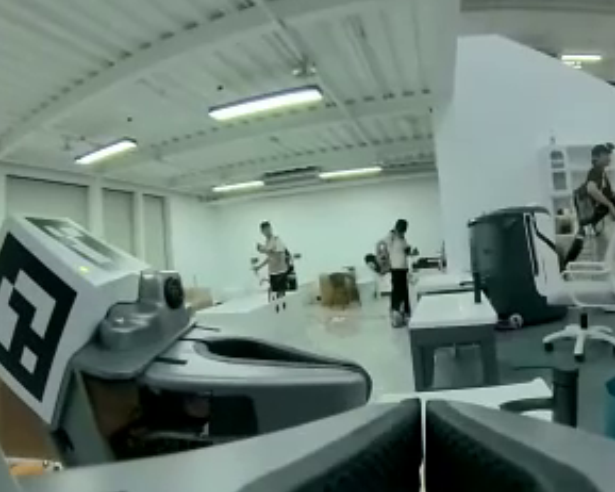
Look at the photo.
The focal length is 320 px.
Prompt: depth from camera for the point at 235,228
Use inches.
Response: 235.3 in or so.

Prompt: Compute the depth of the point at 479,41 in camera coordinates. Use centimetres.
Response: It's roughly 340.1 cm from the lens.

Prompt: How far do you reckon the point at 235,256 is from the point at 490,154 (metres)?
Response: About 4.515 m.

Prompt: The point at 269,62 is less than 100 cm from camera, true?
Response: no

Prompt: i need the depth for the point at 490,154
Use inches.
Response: Roughly 130.7 in.

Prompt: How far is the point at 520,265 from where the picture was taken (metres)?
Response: Roughly 2.343 m.

